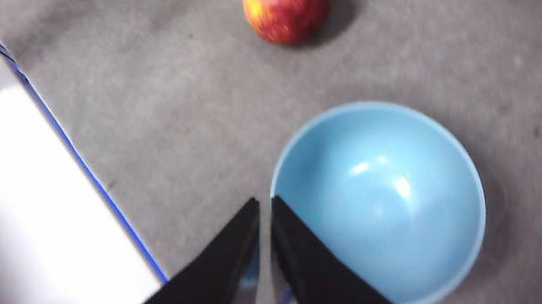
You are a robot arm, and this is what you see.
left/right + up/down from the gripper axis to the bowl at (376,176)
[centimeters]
8 right, 8 down

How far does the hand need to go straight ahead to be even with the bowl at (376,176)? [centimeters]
15

